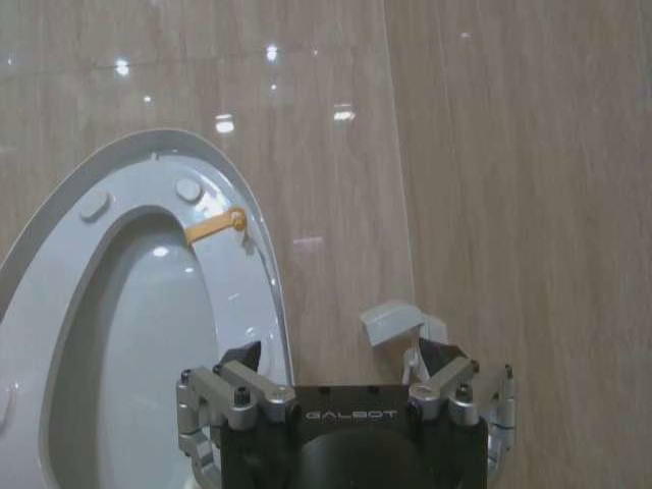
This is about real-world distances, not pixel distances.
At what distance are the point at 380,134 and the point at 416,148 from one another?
0.091m

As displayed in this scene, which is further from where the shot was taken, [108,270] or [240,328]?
[108,270]

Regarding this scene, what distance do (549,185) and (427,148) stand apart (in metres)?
0.338

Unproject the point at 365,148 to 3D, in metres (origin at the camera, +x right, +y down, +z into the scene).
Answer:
(0.085, -0.176, 0.781)

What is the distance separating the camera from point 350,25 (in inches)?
32.01

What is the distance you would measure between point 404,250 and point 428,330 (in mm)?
175

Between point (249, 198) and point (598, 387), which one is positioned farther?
point (249, 198)

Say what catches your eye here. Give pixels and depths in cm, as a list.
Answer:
- lid (153, 143): 52.5 cm

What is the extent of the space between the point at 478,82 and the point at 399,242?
32.6 cm

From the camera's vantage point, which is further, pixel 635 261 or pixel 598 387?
pixel 598 387

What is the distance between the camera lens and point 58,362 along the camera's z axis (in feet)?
1.326

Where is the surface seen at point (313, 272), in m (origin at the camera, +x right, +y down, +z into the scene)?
(-0.035, 0.041, 0.733)

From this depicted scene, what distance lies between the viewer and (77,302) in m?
0.427

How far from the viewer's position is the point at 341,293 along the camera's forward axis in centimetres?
73.1

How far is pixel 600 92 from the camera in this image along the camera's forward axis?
0.297m

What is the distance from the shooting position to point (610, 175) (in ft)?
0.966

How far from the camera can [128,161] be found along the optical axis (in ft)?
1.704

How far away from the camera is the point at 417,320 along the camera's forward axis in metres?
0.610
